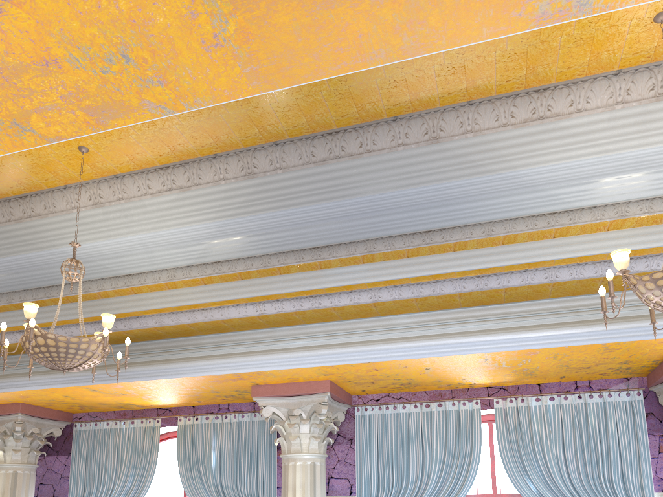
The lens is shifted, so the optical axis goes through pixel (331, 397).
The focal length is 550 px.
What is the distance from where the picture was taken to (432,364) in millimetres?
6058

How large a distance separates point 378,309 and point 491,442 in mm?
2835

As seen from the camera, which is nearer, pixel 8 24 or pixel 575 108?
pixel 8 24

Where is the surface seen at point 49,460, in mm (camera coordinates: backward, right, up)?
(-9159, -4658, -1040)

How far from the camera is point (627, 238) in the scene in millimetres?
4812

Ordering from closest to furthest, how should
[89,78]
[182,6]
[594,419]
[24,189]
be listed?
[182,6]
[89,78]
[24,189]
[594,419]

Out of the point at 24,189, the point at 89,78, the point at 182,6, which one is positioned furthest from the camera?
the point at 24,189

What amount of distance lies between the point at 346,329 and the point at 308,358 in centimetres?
59

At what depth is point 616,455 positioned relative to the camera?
6.60 metres

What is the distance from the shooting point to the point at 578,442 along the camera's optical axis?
673 centimetres

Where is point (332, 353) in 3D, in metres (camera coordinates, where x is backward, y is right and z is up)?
(-6.01, 0.01, 0.48)

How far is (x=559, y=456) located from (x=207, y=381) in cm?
441

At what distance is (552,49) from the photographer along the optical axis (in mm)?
3968

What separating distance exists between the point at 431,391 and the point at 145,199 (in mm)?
4215

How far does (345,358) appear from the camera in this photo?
6.00m

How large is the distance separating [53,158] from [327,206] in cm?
260

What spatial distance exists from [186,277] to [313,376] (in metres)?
1.82

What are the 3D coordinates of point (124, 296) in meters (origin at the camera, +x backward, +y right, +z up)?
(-6.28, -2.34, 1.15)

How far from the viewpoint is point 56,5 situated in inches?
65.8

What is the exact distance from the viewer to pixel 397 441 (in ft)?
24.4

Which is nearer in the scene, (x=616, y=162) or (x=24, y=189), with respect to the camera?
(x=616, y=162)

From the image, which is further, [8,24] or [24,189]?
[24,189]

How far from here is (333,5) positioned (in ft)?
5.50
